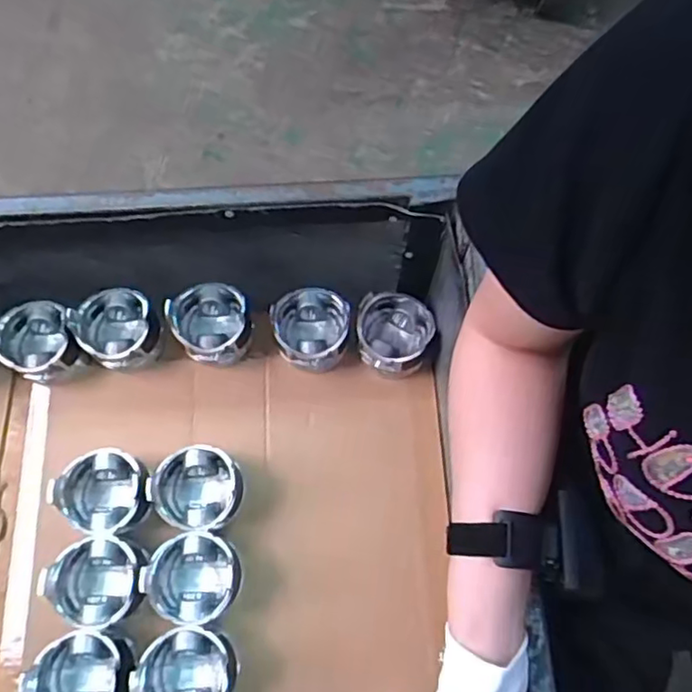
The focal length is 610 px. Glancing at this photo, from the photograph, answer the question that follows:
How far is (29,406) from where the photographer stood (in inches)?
28.48

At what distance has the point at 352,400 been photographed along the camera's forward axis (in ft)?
2.35

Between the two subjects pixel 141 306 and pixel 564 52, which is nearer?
pixel 141 306

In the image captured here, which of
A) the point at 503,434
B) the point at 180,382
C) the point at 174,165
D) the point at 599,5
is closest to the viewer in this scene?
the point at 503,434

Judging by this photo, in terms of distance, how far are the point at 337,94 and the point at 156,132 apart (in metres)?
0.43

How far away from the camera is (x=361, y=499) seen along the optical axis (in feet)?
2.23

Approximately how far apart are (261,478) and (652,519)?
0.46 m

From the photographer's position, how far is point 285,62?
56.96 inches

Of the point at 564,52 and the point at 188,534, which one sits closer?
the point at 188,534

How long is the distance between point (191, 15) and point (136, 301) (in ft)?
3.66

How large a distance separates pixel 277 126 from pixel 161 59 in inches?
12.19

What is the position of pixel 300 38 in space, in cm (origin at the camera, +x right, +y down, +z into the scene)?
(-10.9, -73.5, 145.8)

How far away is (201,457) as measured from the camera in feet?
2.13

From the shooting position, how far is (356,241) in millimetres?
616

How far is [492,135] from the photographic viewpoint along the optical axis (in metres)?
1.40

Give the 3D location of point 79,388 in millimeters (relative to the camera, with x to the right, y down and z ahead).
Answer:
(-318, 50, 727)

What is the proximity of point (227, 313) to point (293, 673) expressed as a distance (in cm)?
39.8

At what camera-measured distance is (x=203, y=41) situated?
1.47m

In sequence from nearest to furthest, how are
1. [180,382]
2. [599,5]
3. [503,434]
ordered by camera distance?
[503,434] < [180,382] < [599,5]

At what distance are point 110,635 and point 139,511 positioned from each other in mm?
120

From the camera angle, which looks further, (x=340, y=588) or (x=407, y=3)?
(x=407, y=3)

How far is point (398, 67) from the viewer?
57.91 inches

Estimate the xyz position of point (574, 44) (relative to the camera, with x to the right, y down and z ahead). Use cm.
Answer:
(54.8, -72.4, 146.5)
